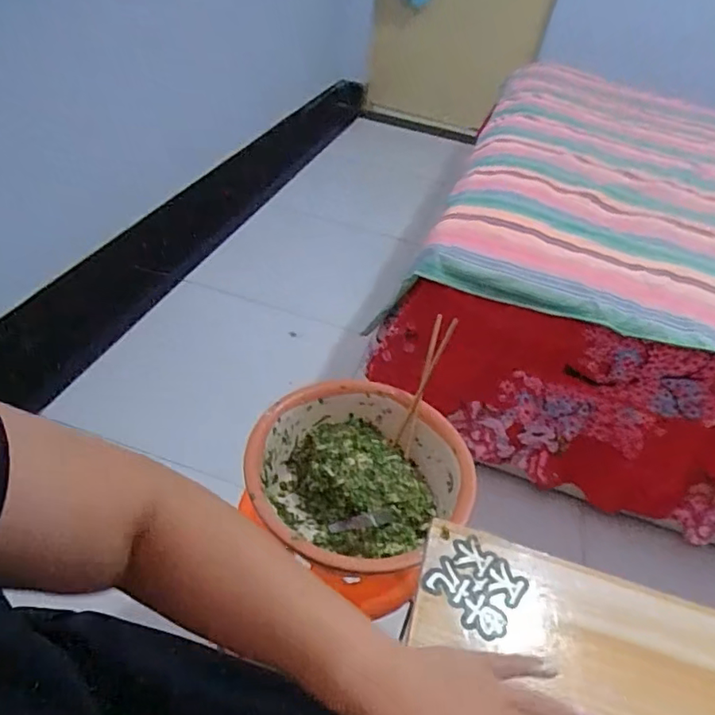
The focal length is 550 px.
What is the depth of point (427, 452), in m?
0.698
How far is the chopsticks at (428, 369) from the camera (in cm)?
79.1
